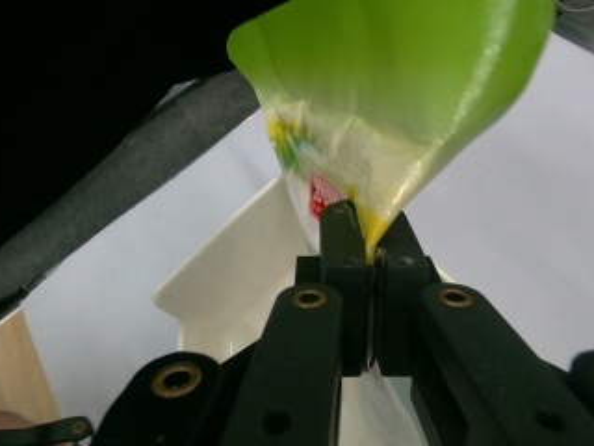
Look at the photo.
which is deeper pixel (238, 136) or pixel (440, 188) pixel (238, 136)
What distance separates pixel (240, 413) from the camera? 5.0 centimetres
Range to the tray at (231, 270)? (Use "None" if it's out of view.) 26.3 centimetres
